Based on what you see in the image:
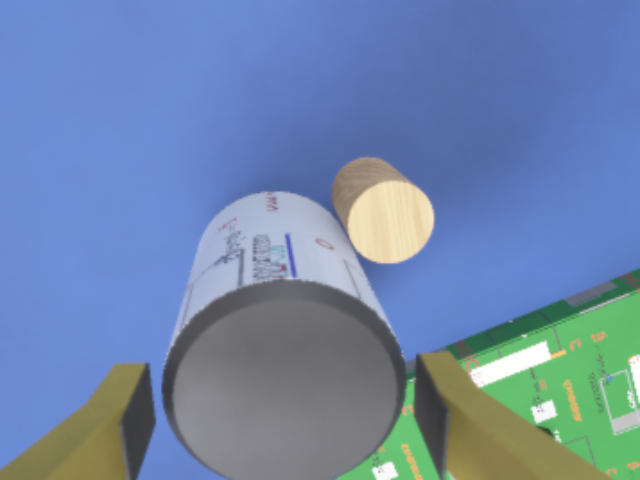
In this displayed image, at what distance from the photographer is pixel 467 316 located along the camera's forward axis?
0.283 m

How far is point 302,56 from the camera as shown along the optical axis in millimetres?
232

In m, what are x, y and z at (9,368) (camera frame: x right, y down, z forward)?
(-0.157, 0.065, 0.264)

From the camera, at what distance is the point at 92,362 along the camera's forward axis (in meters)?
0.268

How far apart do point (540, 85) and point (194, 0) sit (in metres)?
0.154

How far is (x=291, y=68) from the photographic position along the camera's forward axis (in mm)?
233

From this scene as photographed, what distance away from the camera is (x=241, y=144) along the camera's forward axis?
24.1 cm

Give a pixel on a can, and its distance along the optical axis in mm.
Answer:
[280, 350], 152 mm

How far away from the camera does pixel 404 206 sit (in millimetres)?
208

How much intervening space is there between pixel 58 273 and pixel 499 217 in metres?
0.213

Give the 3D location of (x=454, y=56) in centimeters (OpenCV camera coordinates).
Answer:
(5.8, -7.9, 23.9)

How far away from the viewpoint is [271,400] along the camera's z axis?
0.517 ft

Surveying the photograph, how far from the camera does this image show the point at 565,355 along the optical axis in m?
0.278

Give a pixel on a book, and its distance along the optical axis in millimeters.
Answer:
(574, 382), 284 millimeters

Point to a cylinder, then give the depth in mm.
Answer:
(380,210), 207 mm
